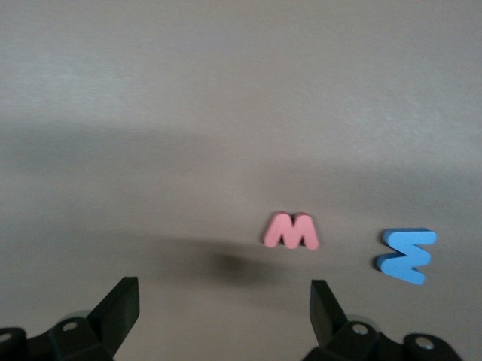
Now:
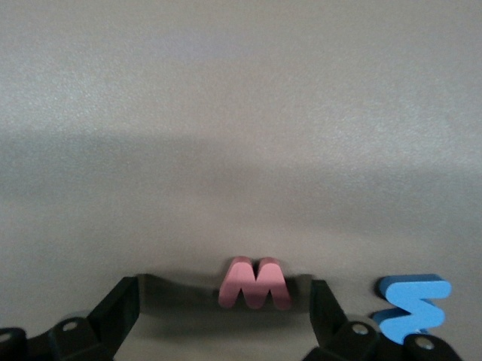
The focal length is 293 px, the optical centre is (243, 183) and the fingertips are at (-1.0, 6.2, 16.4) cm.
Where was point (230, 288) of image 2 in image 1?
[273, 232]
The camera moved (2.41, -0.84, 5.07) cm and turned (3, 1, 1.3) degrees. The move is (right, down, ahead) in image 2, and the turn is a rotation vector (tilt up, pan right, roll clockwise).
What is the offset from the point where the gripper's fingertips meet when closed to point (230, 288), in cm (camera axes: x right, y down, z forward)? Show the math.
Match in image 1: (273, 232)
Lens distortion: small
Corrected for the turn = (273, 232) rotated by (-3, -1, -1.3) degrees = (269, 247)
Parallax in y = 247 - 288 = -41 px
Pixels from centre = 247 - 183 = 64 px
Depth = (focal length * move down - pixels from centre * move ahead) / parallax = (293 * (-0.84) - 64 * 5.07) / (-41) = (-246.12 - 324.48) / (-41) = -570.6 / (-41) = 13.9 cm
Right of the camera = (x - centre x) * depth / focal length = (230 - 243) * 13.9 / 293 = -0.6 cm
Down from the camera = (y - centre y) * depth / focal length = (288 - 183) * 13.9 / 293 = 5.0 cm
Offset = (right, down, depth) - fingertips = (-0.6, 5.0, 13.9) - (-1.0, 6.2, 16.4) = (0.4, -1.2, -2.5) cm
Is that point where the fingertips would close? maybe
